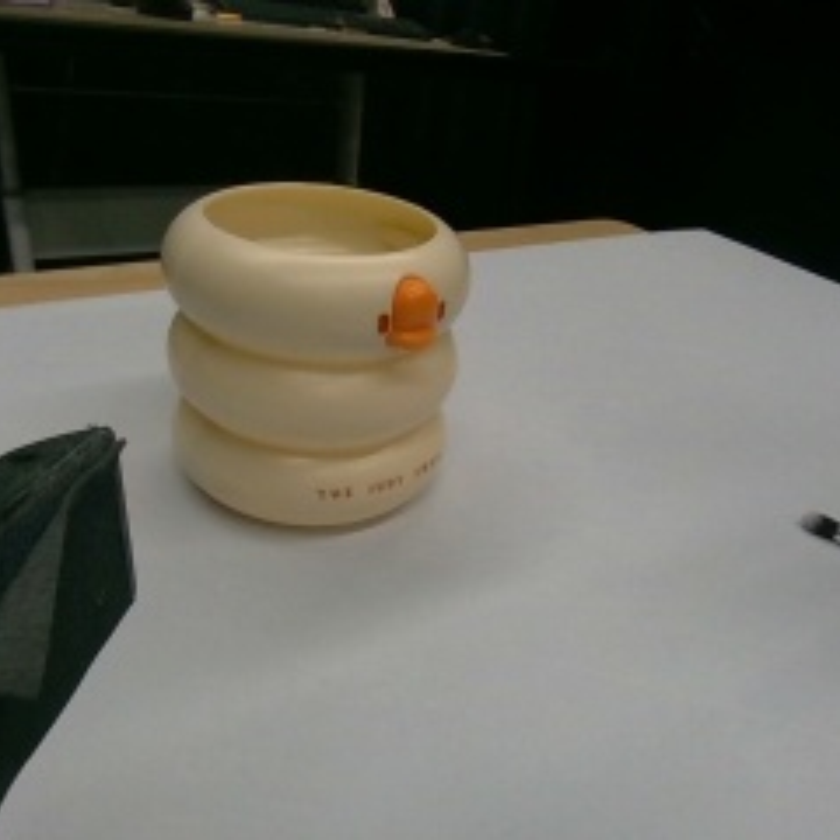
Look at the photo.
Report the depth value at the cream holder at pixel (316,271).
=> ~0.220 meters
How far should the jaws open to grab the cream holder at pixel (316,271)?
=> ~0.094 meters
